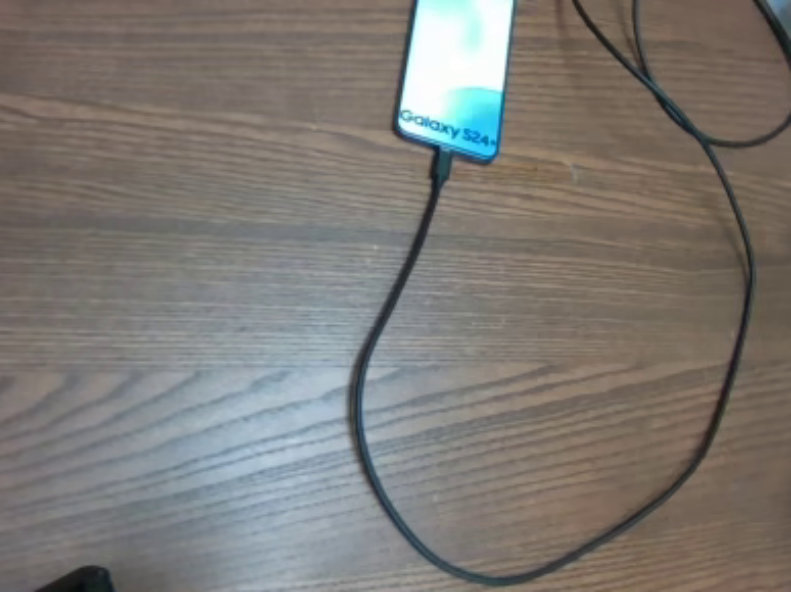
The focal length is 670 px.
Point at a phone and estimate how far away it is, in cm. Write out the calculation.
Location: (460, 43)
Edge pixels: (406, 70), (505, 81)
Size in pixels = sqrt((505 - 406)^2 + (81 - 70)^2) = 100 px
Physical size ≈ 7.4 cm
Depth = focal length * physical size / size in pixels = 670 * 7.4 / 100 = 49.6 cm
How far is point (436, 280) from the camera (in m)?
0.435
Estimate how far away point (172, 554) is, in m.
0.349
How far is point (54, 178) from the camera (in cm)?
36.8
